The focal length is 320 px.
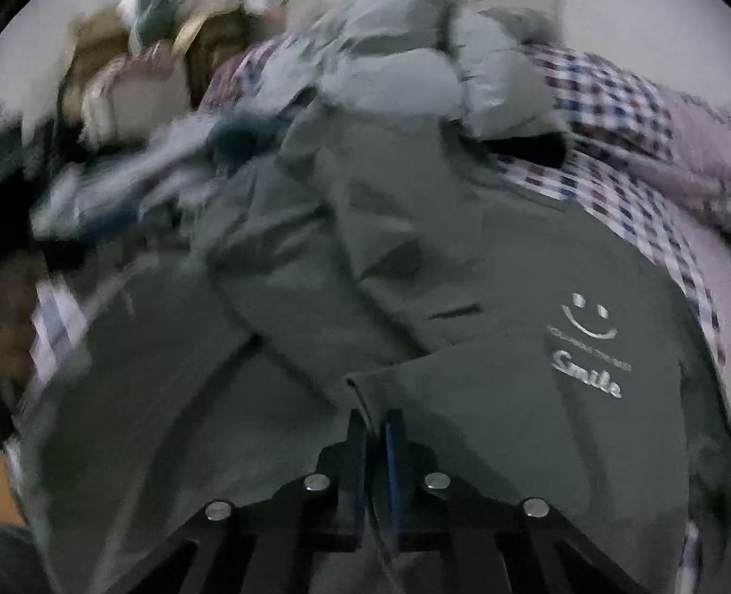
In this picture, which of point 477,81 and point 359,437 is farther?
point 477,81

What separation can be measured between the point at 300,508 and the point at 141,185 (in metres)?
0.32

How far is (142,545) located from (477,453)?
163 mm

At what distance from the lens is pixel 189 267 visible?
0.20 metres

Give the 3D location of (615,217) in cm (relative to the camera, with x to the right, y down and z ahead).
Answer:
(32.7, -11.7, 32.1)

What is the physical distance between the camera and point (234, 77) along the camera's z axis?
2.268 feet

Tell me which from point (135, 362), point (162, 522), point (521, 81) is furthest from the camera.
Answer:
point (521, 81)

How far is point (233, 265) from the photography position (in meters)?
0.20

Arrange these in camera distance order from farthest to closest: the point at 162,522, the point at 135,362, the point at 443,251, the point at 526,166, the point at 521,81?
the point at 526,166 → the point at 521,81 → the point at 443,251 → the point at 135,362 → the point at 162,522

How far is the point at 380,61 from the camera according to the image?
34.3 centimetres

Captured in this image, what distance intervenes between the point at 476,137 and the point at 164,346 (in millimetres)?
377

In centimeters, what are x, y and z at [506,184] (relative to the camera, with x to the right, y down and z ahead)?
(15.0, -12.6, 31.0)

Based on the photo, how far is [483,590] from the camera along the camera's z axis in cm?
3.6

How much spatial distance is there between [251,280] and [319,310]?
52mm

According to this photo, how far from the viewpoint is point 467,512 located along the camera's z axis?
0.06 meters

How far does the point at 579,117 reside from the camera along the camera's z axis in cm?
45.4

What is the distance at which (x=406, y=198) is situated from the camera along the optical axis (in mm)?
250

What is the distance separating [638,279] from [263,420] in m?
0.34

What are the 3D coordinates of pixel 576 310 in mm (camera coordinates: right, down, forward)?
(160, 5, 206)

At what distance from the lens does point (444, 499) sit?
0.07 m

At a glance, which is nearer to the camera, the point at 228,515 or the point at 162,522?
the point at 228,515

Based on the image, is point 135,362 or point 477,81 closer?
point 135,362

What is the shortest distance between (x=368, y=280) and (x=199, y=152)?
300 millimetres
